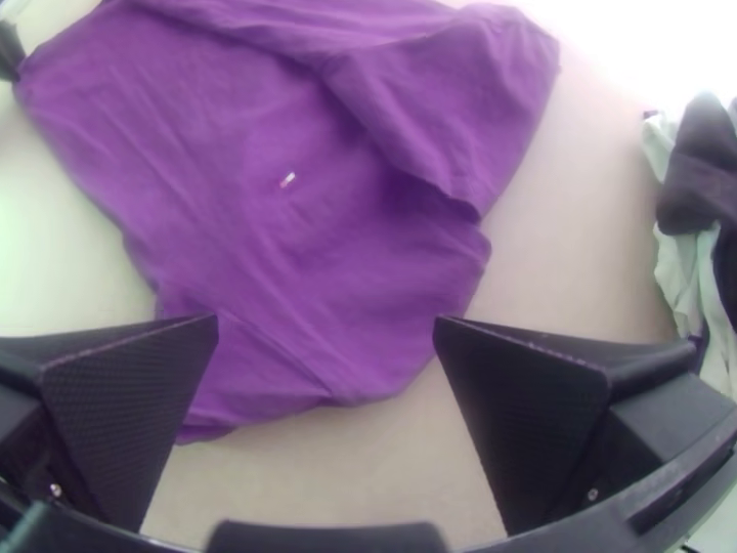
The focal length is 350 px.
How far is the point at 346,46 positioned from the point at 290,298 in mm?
178

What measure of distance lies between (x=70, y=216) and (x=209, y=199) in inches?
6.04

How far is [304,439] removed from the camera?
8.38 inches

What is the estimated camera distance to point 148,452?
0.064m

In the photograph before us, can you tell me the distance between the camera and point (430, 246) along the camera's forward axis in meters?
0.209

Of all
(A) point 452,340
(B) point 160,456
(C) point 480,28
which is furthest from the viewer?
(C) point 480,28

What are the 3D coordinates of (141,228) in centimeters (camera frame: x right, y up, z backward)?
(-15.3, 2.9, -20.2)

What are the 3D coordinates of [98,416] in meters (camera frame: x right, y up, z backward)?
(-0.048, -0.028, -0.047)

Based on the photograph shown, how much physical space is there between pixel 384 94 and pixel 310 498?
0.906 feet

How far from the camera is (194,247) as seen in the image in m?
0.200

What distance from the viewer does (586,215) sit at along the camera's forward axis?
0.792 ft

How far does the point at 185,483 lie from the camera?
202 mm

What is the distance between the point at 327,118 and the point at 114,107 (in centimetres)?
21.1

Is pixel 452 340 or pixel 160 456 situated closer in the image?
pixel 160 456

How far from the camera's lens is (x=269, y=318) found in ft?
0.647

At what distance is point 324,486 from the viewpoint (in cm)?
20.9

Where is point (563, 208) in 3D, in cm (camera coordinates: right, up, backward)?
(15.4, 4.8, -24.1)

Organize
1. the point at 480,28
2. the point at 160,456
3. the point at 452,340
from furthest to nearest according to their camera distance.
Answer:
the point at 480,28 → the point at 452,340 → the point at 160,456

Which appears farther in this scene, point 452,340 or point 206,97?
point 206,97

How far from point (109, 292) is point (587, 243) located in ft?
1.222

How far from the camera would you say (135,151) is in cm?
22.7

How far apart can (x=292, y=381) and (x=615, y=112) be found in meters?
0.370
